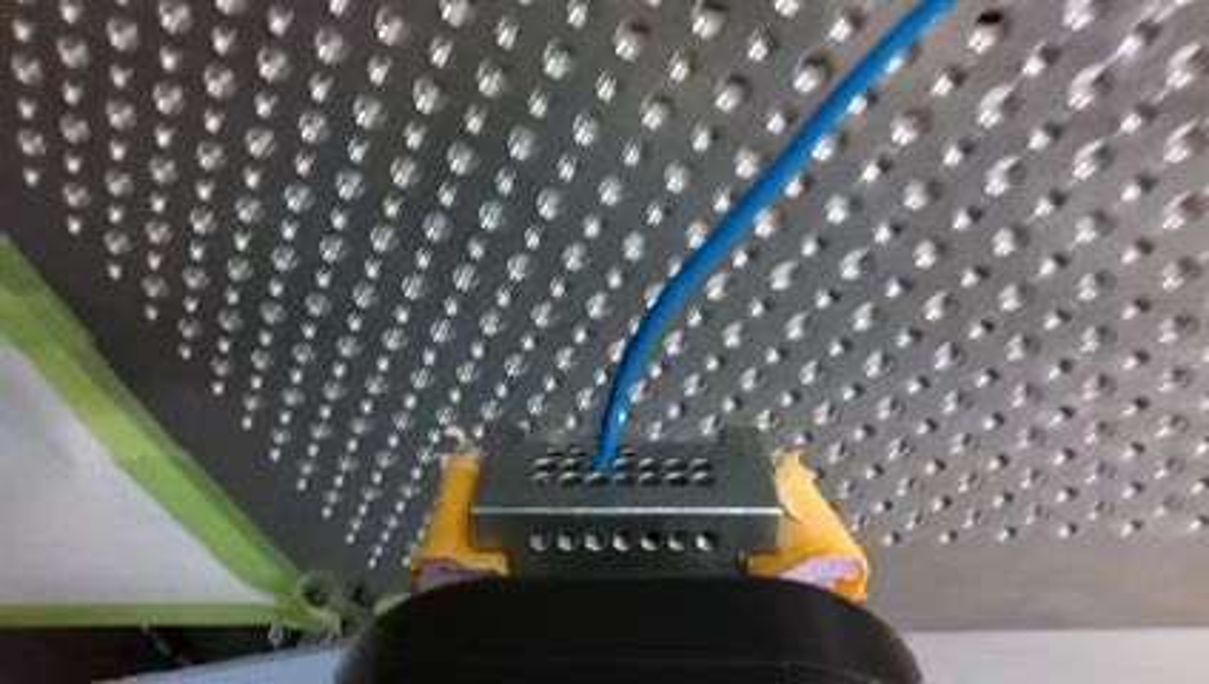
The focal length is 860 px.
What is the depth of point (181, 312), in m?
0.319
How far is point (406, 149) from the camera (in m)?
0.250
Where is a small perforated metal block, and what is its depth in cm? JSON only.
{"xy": [668, 517], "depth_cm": 11.1}
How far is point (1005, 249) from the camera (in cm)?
23.4
